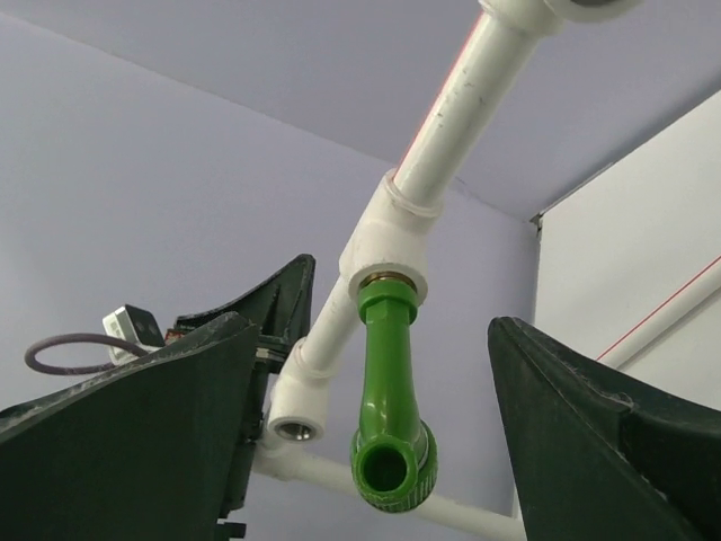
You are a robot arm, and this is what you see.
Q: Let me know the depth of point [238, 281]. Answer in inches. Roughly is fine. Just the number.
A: 28
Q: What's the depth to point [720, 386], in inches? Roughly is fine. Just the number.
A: 17
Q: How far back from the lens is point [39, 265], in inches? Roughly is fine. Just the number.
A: 25
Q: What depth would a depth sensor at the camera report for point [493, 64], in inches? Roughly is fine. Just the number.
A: 7
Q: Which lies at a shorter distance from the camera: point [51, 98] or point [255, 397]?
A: point [255, 397]
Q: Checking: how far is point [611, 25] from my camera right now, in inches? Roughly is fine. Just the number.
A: 21
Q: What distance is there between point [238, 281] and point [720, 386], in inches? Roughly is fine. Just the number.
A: 23
